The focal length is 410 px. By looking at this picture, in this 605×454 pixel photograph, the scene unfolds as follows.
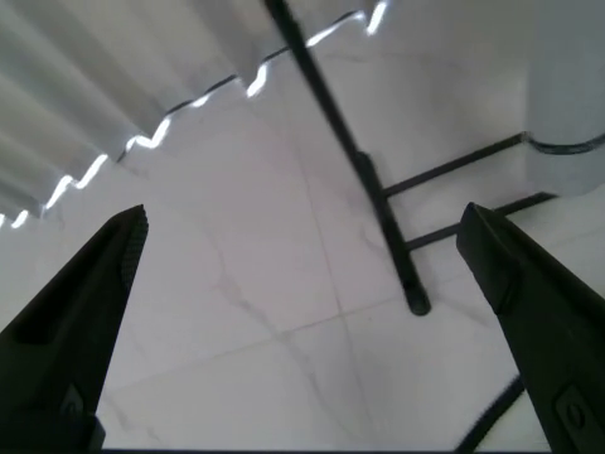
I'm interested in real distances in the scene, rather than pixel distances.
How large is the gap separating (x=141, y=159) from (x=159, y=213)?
0.912ft

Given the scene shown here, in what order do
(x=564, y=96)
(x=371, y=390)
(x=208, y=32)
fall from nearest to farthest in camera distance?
(x=564, y=96)
(x=371, y=390)
(x=208, y=32)

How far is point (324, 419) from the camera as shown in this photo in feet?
2.54

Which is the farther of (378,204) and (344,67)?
(344,67)

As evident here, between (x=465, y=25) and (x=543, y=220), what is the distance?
593 millimetres

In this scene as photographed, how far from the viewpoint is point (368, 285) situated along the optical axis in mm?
869

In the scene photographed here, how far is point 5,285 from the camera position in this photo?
1324 mm

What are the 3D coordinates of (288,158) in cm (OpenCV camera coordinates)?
(-4.3, -18.7, 112.5)

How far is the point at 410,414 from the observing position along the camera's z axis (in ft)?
2.39

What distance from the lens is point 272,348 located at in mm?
879

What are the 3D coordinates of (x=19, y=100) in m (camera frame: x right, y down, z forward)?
(-0.839, -0.376, 1.142)

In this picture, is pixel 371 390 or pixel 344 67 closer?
pixel 371 390

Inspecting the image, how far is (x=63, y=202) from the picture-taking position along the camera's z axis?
142.3 centimetres

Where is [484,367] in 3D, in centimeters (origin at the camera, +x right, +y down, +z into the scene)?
(30.7, 24.0, 72.1)

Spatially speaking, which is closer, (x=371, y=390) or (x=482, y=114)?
(x=371, y=390)

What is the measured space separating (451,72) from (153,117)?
937mm

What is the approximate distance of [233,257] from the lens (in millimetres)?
1033

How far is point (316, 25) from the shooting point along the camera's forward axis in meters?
1.27

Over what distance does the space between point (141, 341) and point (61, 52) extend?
81.9 cm

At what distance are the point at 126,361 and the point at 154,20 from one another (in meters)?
0.94

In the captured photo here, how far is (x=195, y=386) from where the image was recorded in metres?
0.90

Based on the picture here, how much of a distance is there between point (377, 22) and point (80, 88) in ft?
3.00

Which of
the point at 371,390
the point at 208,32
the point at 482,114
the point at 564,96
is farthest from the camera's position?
the point at 208,32
